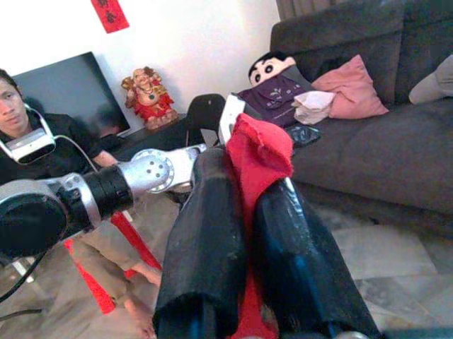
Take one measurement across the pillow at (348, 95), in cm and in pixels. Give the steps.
Real size ≈ 20.5 cm
Opposite edges: (332, 104), (372, 83)
Size in the image = √((372 − 332)² + (104 − 83)²) = 45 px
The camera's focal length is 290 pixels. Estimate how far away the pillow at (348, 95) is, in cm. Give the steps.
Distance = focal length × real size / size in the image = 290 × 20.5 / 45 = 132.1 cm
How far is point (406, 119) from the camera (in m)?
1.006
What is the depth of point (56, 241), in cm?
26.6
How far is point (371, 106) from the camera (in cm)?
120.3
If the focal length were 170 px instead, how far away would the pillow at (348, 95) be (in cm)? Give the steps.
Distance = focal length × real size / size in the image = 170 × 20.5 / 45 = 77.4 cm
